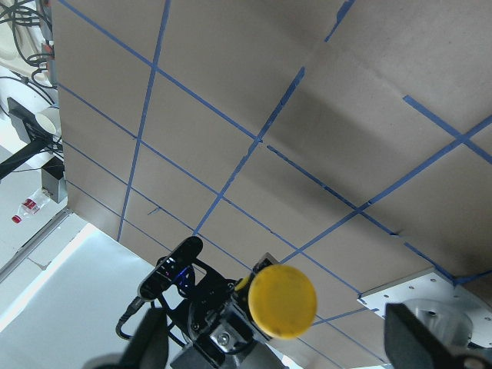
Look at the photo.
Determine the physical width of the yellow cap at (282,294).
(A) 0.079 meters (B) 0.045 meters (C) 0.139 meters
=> (B)
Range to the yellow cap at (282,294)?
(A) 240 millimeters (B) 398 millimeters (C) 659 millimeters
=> (A)
